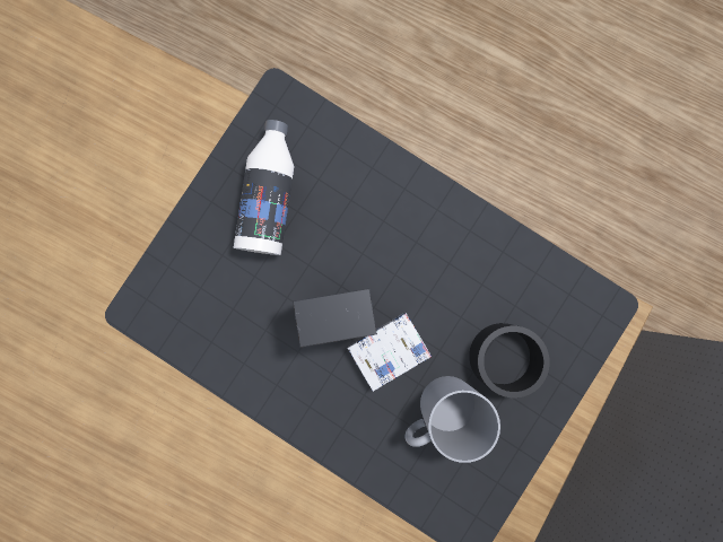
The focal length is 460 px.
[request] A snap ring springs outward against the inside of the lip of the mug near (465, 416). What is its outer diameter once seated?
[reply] 0.077 m
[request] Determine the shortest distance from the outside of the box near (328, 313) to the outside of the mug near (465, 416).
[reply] 0.106 m
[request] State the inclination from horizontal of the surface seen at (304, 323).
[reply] 0 degrees
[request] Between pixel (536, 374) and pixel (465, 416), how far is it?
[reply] 0.110 m
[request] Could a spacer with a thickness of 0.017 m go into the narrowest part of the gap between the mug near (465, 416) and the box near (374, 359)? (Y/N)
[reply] Y
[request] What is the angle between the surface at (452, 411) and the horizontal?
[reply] 0 degrees
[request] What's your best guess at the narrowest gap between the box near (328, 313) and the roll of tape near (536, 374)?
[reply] 0.135 m
